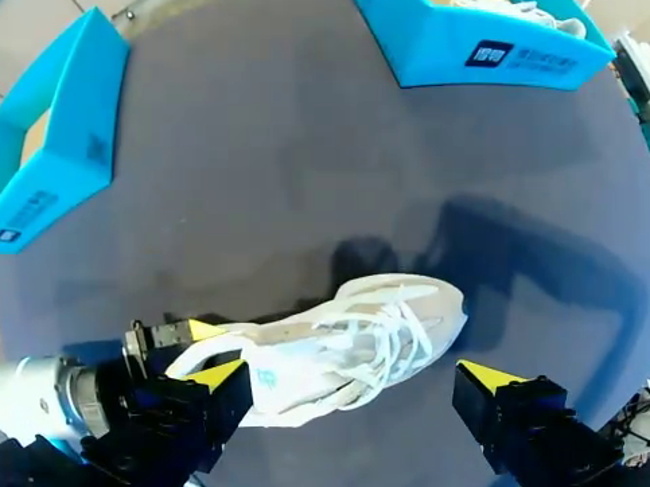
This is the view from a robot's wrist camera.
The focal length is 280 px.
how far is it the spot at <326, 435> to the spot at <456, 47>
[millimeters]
466 millimeters
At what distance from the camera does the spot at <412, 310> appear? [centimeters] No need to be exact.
22 centimeters
